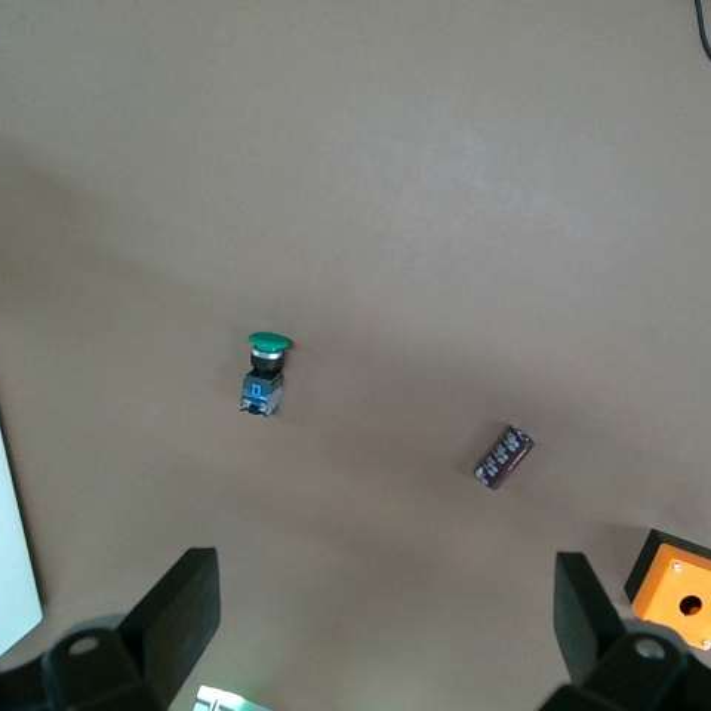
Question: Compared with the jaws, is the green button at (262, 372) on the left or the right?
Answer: Left

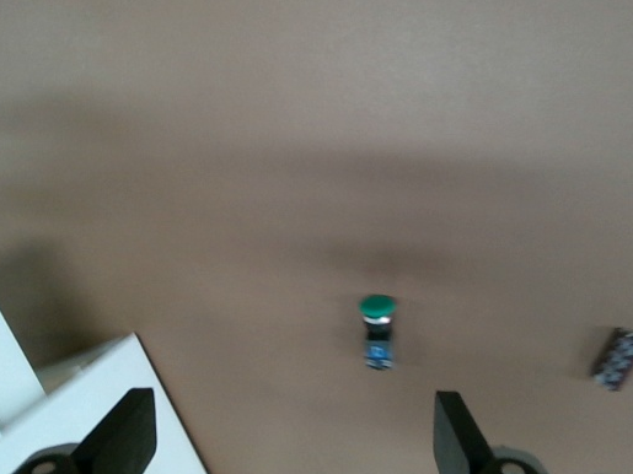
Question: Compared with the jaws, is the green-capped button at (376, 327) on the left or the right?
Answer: Right

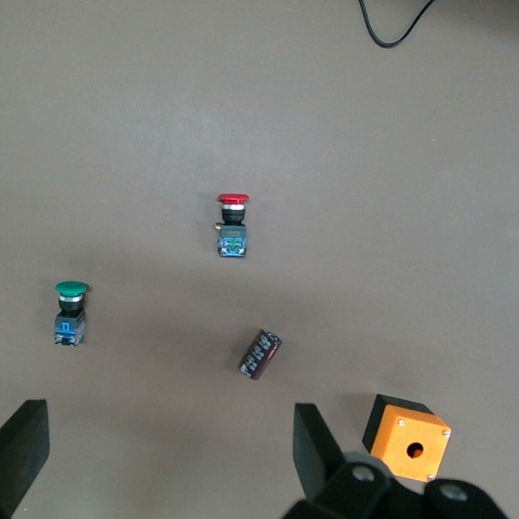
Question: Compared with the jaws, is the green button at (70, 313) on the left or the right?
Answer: Left

